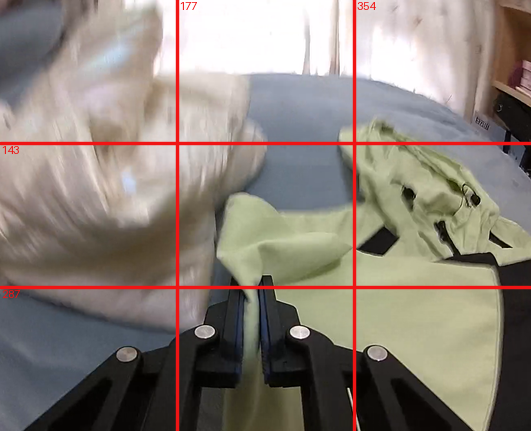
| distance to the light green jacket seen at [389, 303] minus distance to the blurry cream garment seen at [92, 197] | 7.5cm |
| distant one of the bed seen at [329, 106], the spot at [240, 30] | The spot at [240, 30] |
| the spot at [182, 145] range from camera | 17.1cm |
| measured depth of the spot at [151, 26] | 16.7cm |
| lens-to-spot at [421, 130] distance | 50.7cm |
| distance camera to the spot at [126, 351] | 5.8cm |
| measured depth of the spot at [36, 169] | 8.7cm |
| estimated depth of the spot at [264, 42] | 88.5cm |
